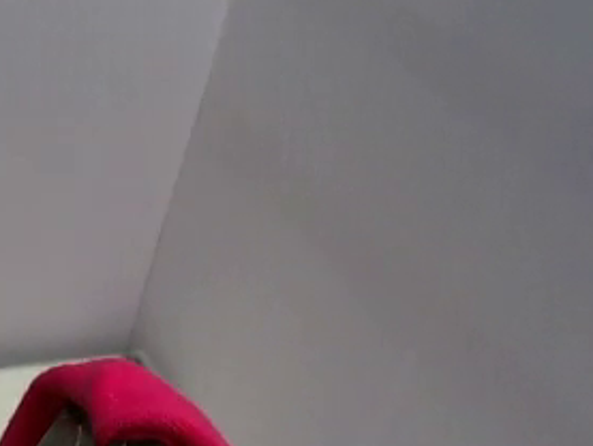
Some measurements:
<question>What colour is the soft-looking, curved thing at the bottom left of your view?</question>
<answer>Pinkish red</answer>
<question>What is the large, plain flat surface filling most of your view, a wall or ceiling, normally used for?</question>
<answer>Enclosing a room</answer>
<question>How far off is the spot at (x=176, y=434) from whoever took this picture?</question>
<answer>About 12.1 centimeters from the camera.</answer>
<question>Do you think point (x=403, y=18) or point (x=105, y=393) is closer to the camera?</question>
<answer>Going with point (x=105, y=393).</answer>
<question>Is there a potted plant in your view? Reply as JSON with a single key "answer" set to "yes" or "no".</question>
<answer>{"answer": "no"}</answer>
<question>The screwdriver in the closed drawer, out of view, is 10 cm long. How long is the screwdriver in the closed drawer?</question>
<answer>10 cm</answer>
